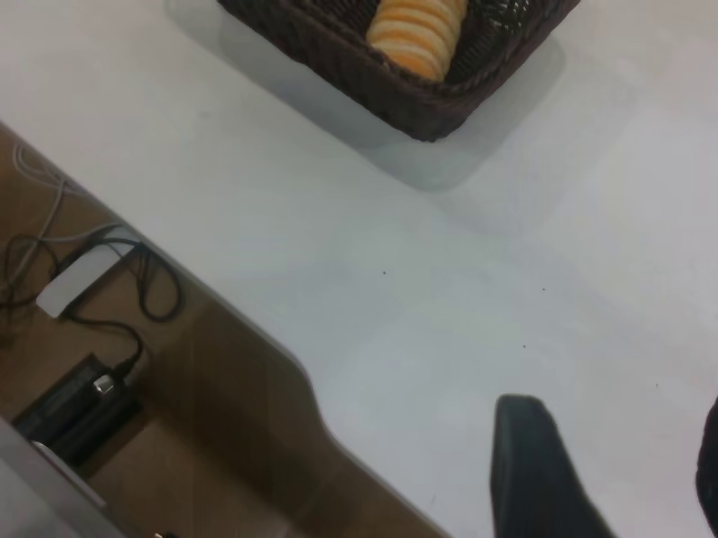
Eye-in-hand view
Question: Give me the depth of the white adapter near (80, 281). A rough figure will do.
Answer: 1334 millimetres

Question: Give me the depth of the spot at (140, 53). A rough figure will do.
Answer: 534 millimetres

Question: Give me the depth of the basket near (370, 80). A rough figure will do.
Answer: 449 millimetres

Question: Give me the depth of the black box near (73, 404). A rough figure will do.
Answer: 1154 millimetres

Question: Give me the depth of the bread near (417, 33). A rough figure will do.
Answer: 480 millimetres

